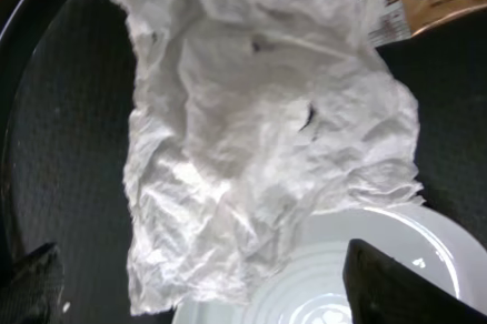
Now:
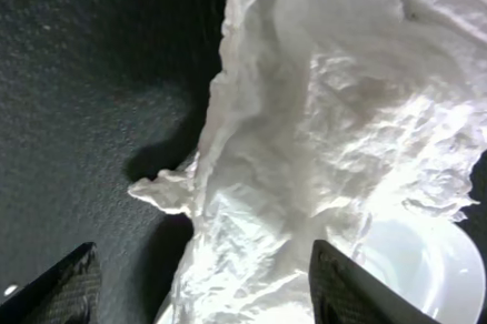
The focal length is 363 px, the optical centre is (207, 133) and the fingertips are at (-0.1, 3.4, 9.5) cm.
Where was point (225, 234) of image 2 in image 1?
[158, 219]
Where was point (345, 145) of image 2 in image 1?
[218, 143]
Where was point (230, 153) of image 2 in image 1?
[155, 162]
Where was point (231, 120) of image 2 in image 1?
[150, 139]
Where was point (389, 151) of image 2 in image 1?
[249, 142]
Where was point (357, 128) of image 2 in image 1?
[223, 130]
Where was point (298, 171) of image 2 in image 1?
[196, 167]
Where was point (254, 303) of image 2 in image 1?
[194, 276]
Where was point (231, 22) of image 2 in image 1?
[141, 77]
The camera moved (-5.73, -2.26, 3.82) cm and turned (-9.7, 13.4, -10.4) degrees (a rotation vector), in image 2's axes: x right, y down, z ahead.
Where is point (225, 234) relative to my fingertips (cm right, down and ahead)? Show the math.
Same point in image 1: (158, 219)
Lens distortion: small
Without the rotation = (158, 219) rotated by (9.7, -13.4, 10.4) degrees = (60, 141)
Parallax in x = 60 - 225 = -165 px
Pixels from centre = 60 - 207 = -147 px
Depth = (focal length * move right - pixels from centre * move ahead) / parallax = (363 * (-5.73) - (-147) * 3.82) / (-165) = (-2079.99 - (-561.54)) / (-165) = -1518.45 / (-165) = 9.2 cm
Right of the camera = (x - centre x) * depth / focal length = (225 - 207) * 9.2 / 363 = 0.5 cm
Down from the camera = (y - centre y) * depth / focal length = (234 - 133) * 9.2 / 363 = 2.6 cm
Offset = (right, down, depth) - fingertips = (0.5, 2.6, 9.2) - (-0.1, 3.4, 9.5) = (0.6, -0.8, -0.3) cm
Between the fingers? yes
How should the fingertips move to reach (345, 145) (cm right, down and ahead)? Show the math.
Same point in image 1: (218, 143)
Lens distortion: small
Without the rotation = (218, 143) rotated by (9.7, -13.4, 10.4) degrees = (136, 75)
Parallax in x = 136 - 345 = -209 px
Pixels from centre = 136 - 207 = -71 px
Depth = (focal length * move right - pixels from centre * move ahead) / parallax = (363 * (-5.73) - (-71) * 3.82) / (-209) = (-2079.99 - (-271.22)) / (-209) = -1808.77 / (-209) = 8.7 cm
Right of the camera = (x - centre x) * depth / focal length = (345 - 207) * 8.7 / 363 = 3.3 cm
Down from the camera = (y - centre y) * depth / focal length = (145 - 133) * 8.7 / 363 = 0.3 cm
Offset = (right, down, depth) - fingertips = (3.3, 0.3, 8.7) - (-0.1, 3.4, 9.5) = (3.4, -3.1, -0.8) cm
Between the fingers? no
